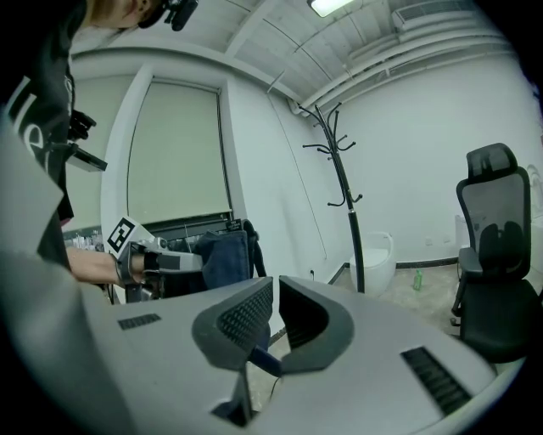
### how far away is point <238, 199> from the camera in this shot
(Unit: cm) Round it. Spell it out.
ninety-six centimetres

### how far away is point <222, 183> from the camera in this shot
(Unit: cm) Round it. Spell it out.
one hundred five centimetres

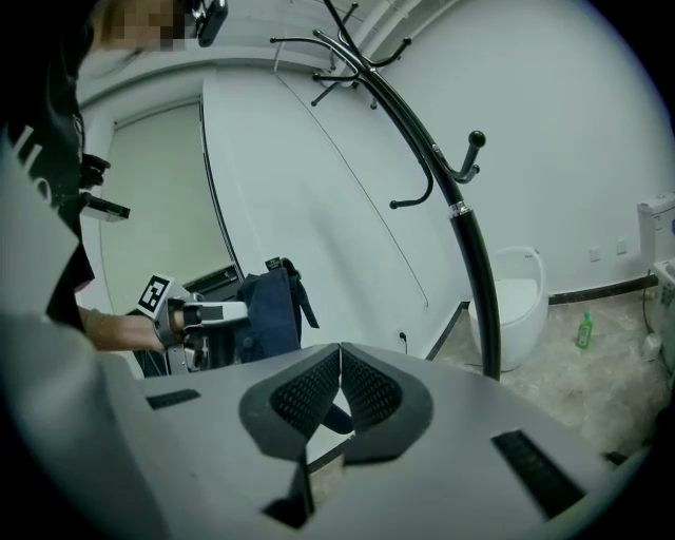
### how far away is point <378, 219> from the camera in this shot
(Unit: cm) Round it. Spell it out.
ninety-eight centimetres

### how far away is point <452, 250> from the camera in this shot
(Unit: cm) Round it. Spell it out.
one hundred thirty centimetres

